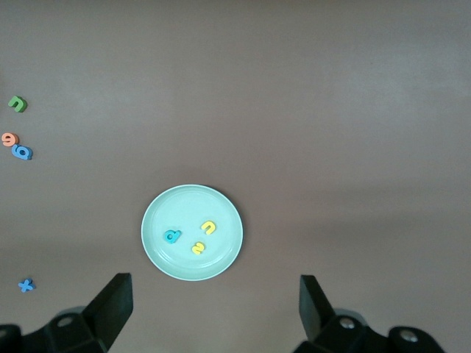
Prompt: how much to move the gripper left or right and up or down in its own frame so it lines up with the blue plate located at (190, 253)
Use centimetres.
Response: To center the blue plate located at (190, 253) on the tool axis, the gripper moves 8.2 cm to the left and 14.3 cm down.

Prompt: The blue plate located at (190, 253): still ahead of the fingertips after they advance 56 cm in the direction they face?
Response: Nope

